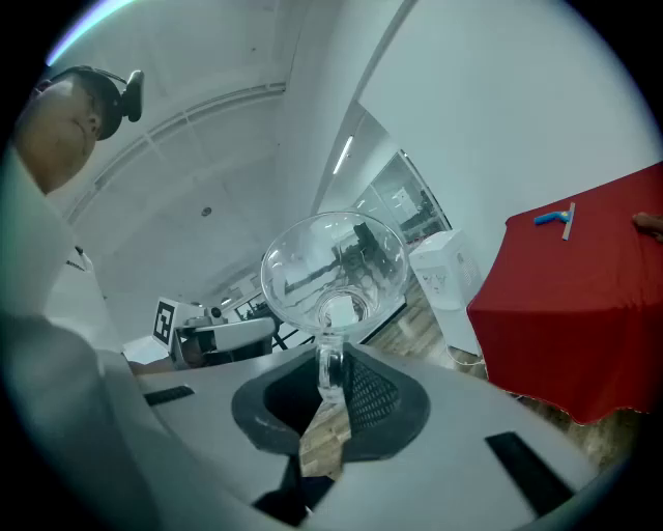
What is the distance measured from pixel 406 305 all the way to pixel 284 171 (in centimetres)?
331.3

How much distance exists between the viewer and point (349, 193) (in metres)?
4.603

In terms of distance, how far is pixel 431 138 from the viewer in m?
0.749

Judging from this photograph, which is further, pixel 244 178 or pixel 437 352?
pixel 244 178

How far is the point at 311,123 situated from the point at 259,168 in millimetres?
1856

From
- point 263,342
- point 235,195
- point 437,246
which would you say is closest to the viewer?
point 263,342

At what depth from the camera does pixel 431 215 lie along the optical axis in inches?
116.22

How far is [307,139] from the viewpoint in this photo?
1.722 m

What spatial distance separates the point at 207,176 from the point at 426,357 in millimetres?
3960

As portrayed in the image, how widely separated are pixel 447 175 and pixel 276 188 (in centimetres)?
384.6

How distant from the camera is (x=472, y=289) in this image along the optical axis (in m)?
0.751

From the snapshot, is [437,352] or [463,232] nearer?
[463,232]

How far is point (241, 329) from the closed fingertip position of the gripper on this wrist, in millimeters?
112

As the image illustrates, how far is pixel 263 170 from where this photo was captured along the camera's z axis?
2.884 meters

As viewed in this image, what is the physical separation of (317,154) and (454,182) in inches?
64.24

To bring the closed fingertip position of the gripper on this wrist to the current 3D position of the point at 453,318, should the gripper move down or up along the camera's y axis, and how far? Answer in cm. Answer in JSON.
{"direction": "down", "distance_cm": 29.2}

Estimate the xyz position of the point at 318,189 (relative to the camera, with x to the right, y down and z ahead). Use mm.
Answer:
(-241, -1186, 2257)

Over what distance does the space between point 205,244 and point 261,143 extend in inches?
116.68

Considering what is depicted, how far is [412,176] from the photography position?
9.282 feet

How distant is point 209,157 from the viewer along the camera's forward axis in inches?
72.09

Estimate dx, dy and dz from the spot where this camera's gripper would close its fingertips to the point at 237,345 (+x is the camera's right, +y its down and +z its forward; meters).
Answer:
(-0.104, 0.038, 0.045)

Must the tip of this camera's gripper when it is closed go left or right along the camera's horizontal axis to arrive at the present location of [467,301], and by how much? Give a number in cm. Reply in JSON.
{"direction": "right", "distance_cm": 77.8}

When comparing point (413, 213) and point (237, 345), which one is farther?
point (413, 213)

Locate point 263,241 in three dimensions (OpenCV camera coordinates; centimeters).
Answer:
(-249.2, -89.4, 521.8)

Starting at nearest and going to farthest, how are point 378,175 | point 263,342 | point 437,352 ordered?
point 263,342 → point 437,352 → point 378,175

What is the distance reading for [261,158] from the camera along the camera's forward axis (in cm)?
256.9

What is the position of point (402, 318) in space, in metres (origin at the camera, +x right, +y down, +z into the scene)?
(0.862, 0.663, 1.836)
